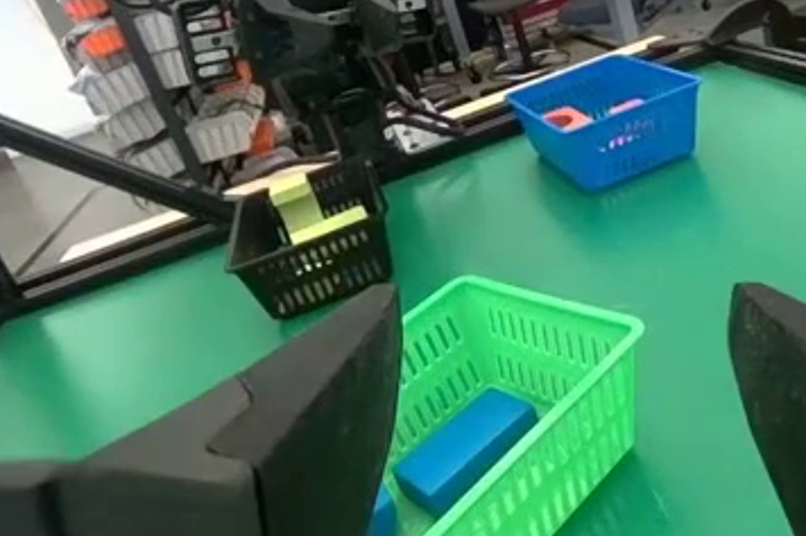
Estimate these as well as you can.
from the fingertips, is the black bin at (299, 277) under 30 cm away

No.

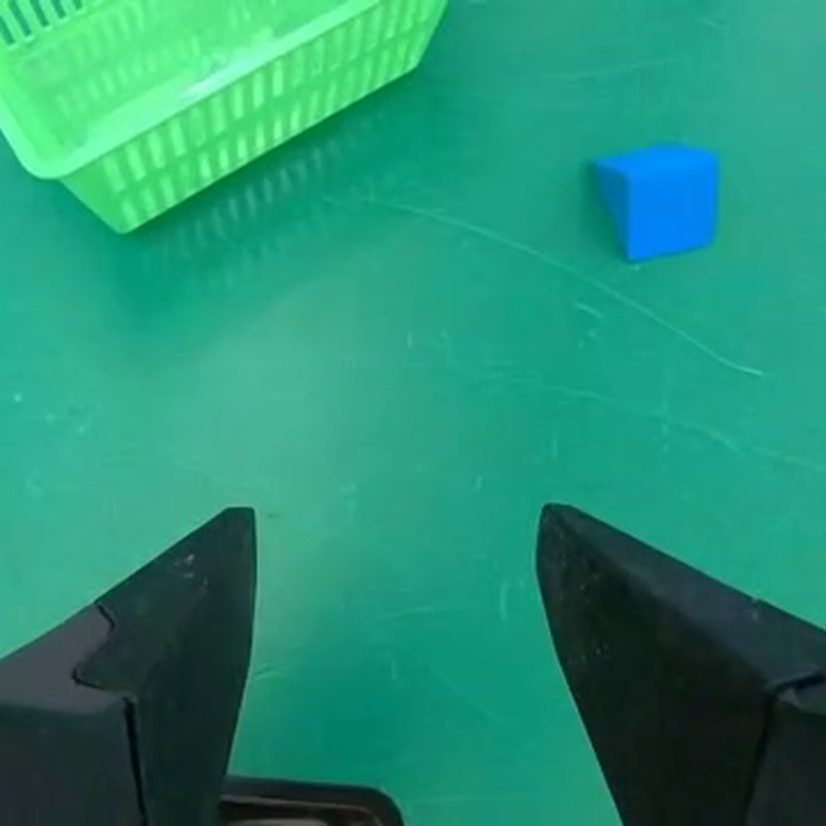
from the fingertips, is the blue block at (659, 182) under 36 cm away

Yes.

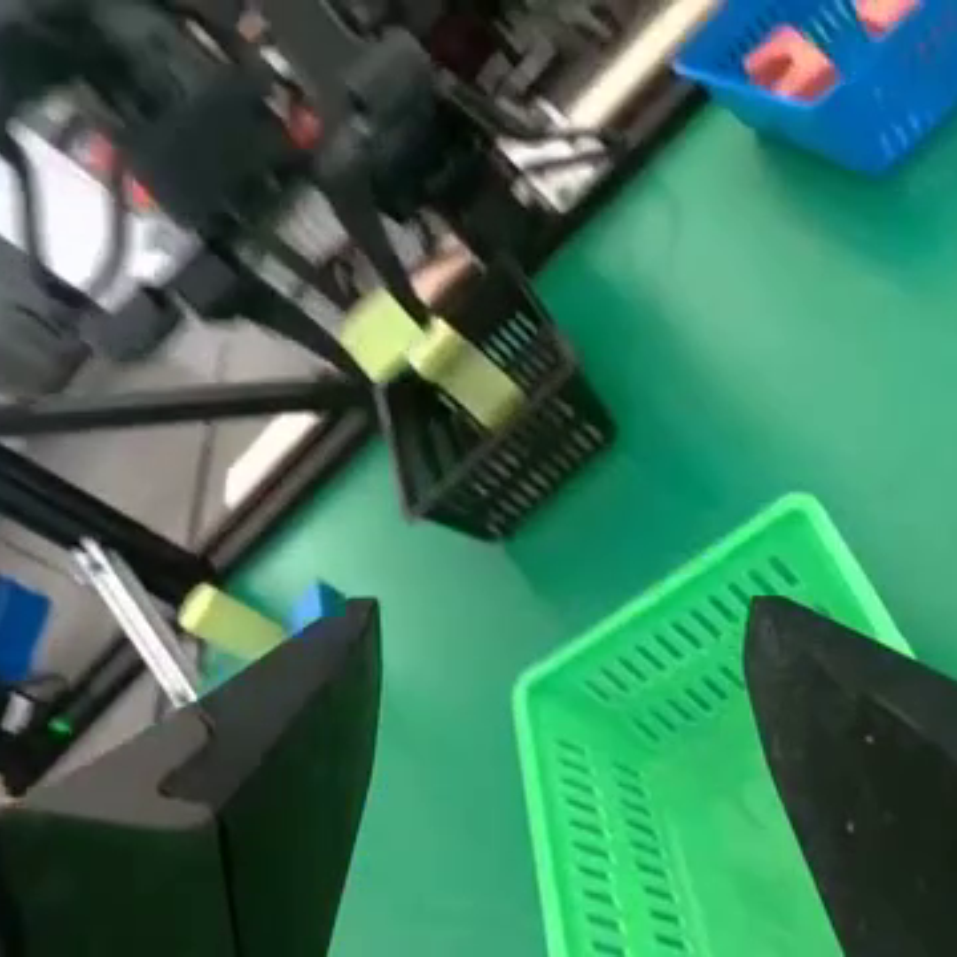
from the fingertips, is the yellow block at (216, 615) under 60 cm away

Yes.

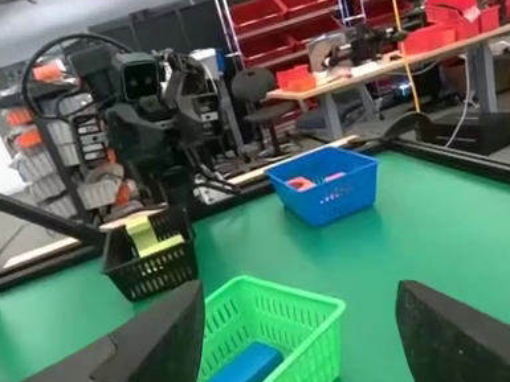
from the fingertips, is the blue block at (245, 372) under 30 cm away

Yes.

